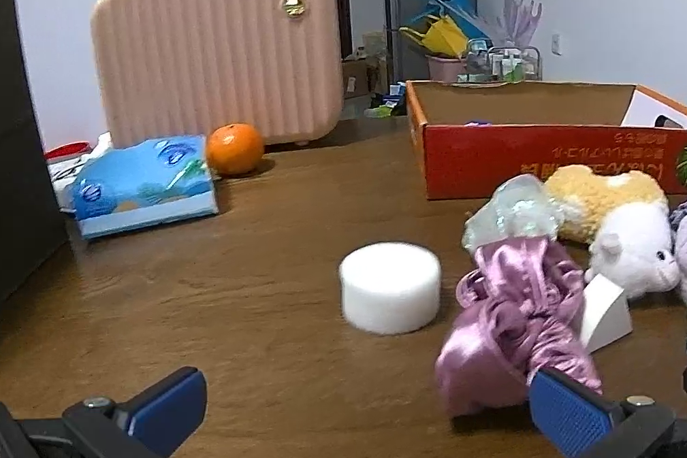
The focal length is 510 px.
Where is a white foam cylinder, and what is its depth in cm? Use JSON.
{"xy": [389, 280], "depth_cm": 29.6}
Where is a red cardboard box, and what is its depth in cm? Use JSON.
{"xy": [476, 139], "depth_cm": 43.6}
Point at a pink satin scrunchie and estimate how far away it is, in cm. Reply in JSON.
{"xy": [533, 333], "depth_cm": 23.8}
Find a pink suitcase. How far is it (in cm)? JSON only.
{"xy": [215, 41], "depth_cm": 54.9}
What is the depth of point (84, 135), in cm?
266.1
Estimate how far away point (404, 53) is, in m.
3.06
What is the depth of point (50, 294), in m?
0.36
